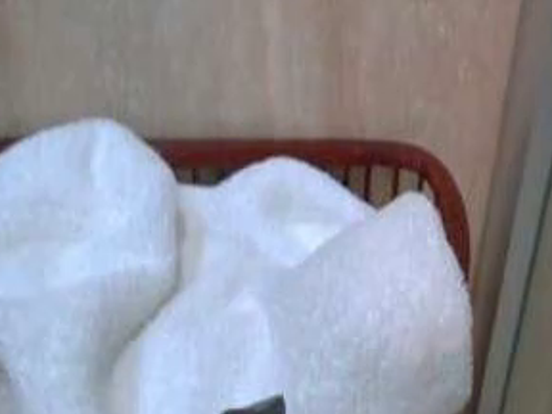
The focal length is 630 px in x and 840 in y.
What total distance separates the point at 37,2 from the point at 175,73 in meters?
0.091

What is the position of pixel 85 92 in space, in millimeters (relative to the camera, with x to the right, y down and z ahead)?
(-129, -60, 468)

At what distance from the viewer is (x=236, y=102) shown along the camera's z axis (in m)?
0.483

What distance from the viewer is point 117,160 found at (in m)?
0.377

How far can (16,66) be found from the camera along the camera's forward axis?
1.498 feet

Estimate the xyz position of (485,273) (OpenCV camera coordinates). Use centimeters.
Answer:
(18.9, 4.4, 53.3)

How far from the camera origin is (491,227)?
0.526 m

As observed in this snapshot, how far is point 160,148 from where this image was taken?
474mm

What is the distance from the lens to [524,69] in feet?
1.545

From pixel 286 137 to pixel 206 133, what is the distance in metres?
0.061

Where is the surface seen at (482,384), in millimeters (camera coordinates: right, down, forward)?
(190, 122, 544)

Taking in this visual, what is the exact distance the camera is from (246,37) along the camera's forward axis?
46.7 cm

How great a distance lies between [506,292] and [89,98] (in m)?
0.354

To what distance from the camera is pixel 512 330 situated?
1.733 ft

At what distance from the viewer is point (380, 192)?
0.493 metres

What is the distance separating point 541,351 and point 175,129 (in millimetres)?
341

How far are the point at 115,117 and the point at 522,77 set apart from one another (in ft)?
1.024
